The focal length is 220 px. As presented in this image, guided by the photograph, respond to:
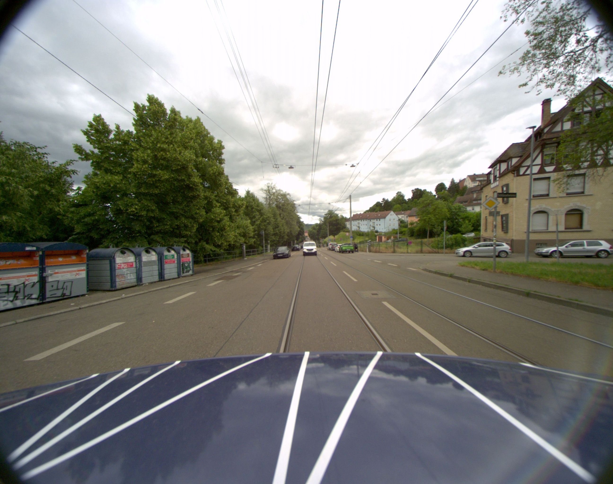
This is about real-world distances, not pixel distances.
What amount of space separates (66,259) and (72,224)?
6.83 meters

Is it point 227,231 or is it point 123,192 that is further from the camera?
point 227,231

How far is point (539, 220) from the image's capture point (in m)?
20.8

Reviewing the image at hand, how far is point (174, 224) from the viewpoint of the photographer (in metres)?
14.2

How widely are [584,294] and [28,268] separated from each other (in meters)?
16.0

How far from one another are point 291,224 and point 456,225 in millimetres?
56025

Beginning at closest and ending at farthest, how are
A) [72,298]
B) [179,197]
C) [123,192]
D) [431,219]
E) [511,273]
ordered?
[72,298] → [511,273] → [123,192] → [179,197] → [431,219]

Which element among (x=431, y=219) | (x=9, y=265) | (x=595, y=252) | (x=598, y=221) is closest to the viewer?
(x=9, y=265)

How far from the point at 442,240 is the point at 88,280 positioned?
32.0 meters

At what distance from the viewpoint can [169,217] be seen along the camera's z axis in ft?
47.4

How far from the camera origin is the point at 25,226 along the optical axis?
820 centimetres

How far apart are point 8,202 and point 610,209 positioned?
1469 inches

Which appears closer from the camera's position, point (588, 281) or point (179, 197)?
point (588, 281)

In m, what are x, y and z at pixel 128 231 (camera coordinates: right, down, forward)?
(-11.01, -0.77, 13.21)

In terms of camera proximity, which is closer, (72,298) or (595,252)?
(72,298)

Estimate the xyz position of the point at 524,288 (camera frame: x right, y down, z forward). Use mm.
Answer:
(6676, 1367, 6629)

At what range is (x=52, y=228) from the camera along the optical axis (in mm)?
13978

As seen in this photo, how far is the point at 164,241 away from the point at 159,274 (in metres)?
4.88

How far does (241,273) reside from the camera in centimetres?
1439

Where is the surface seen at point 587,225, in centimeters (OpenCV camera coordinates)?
(2513, -174, 1936)

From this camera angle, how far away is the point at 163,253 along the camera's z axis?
1068cm

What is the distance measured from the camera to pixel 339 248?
122 ft

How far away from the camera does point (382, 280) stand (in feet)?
31.2
